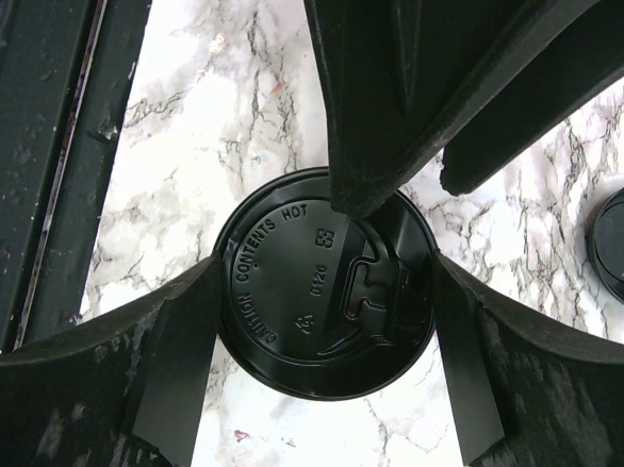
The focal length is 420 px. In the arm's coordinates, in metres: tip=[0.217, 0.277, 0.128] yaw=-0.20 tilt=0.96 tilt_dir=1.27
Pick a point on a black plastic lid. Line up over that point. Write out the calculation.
Black plastic lid: at (327, 306)
Where the gripper would land: (326, 268)
Error right in the picture ≈ 0.000 m
Error up in the picture ≈ -0.013 m
Picture right, in the arm's axes = (cos(yaw), sin(yaw)) = (cos(-0.20), sin(-0.20)) = (0.980, -0.199)
Picture up, in the arm's axes = (-sin(yaw), cos(yaw)) = (0.199, 0.980)
Move = error right * picture right + error up * picture up = 0.000 * (0.980, -0.199) + (-0.013) * (0.199, 0.980) = (-0.003, -0.013) m
New position = tip + move = (0.217, 0.277) + (-0.003, -0.013) = (0.214, 0.264) m
Length of the move = sqrt((-0.003)^2 + (-0.013)^2) = 0.013 m
Lined up before moving (within 0.02 m)? 0.013 < 0.02, so yes
